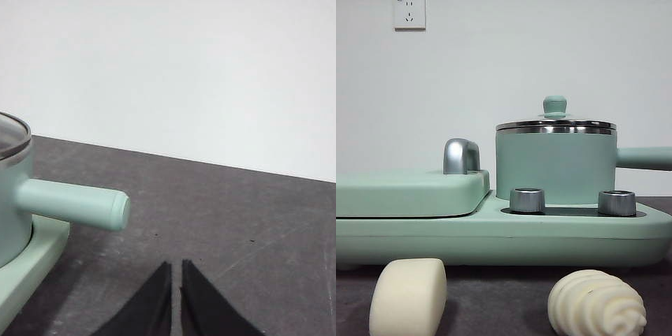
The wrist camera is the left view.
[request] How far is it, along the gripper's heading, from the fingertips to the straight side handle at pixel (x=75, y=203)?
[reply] 13.6cm
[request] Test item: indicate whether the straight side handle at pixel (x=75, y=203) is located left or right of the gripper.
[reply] left
